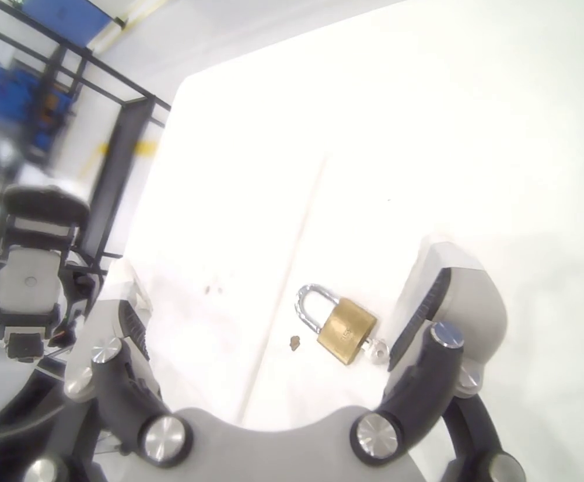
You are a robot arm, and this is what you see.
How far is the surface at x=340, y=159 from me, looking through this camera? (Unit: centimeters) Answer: approximately 27.5 centimeters
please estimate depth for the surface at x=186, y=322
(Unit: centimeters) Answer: approximately 35.5 centimeters
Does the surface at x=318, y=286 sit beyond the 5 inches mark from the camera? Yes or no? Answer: yes
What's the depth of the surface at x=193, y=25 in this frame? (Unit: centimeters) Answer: approximately 212.3 centimeters
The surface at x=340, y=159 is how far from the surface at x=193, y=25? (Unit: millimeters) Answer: approximately 2576 millimeters
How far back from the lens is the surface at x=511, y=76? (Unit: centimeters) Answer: approximately 20.1 centimeters
